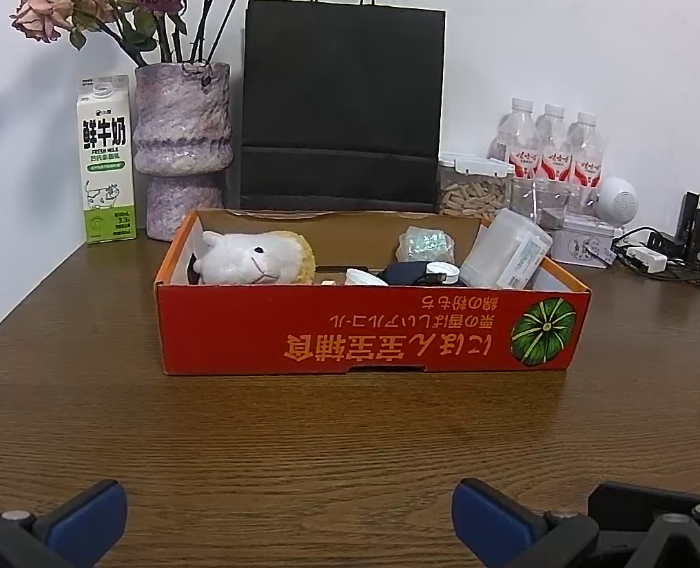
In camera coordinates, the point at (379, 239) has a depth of 0.575 metres.
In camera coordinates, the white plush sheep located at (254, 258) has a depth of 0.364 metres.
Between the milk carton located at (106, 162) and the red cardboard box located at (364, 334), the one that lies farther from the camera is the milk carton.
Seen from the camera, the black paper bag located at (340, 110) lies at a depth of 0.635 metres.
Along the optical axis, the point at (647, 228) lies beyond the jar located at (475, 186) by 0.105 metres.
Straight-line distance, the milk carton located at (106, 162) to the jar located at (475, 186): 0.498 metres.
